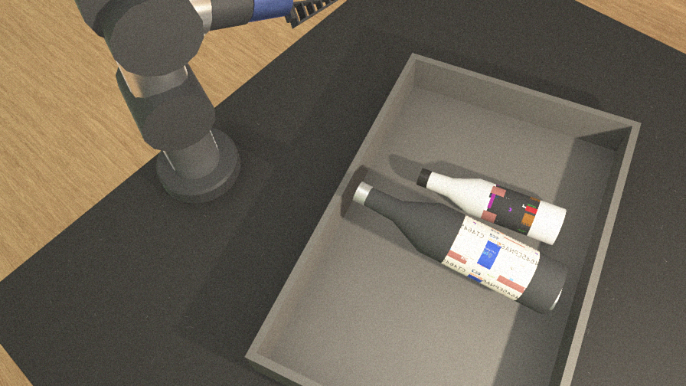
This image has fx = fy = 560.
Q: Tell me the distance from the camera to the spot at pixel [218, 126]. Measure in centimeters. Number only.
A: 105.0
Q: How far from the camera would you say the bottle at [472, 249] is? Measure in centimeters. Number only.
A: 74.7
Q: Would the spot at pixel [211, 47] be farther from the viewpoint than the spot at pixel [202, 332]? True or false?
A: true
Q: How far does the camera sit from the spot at pixel [432, 382]? Measure in centimeters. Number only.
A: 79.7
Q: At what distance from the camera does the spot at pixel [135, 289] appear? Measure in centimeters. Number only.
A: 89.4
